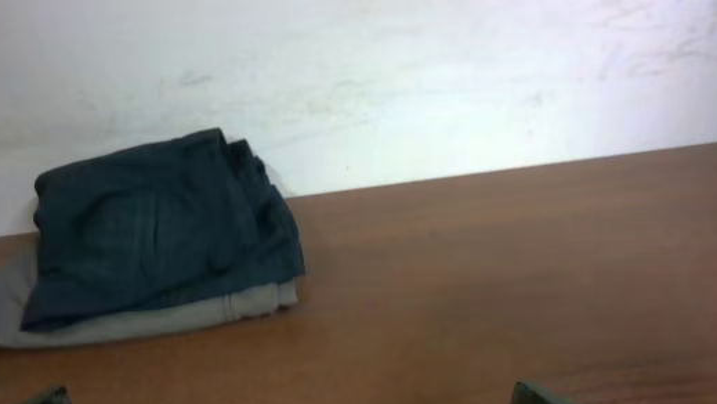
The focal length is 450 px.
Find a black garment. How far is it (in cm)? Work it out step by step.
Pixel: (165, 222)
Edges: (37, 252), (281, 198)
Span in the image = √((281 - 37)² + (252 - 198)²) = 250 px
Real span ≈ 25.1 cm
Distance = focal length × real span / span in the image = 450 × 25.1 / 250 = 45.2 cm
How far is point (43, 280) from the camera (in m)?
0.41
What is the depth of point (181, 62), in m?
0.54
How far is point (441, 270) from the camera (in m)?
0.45
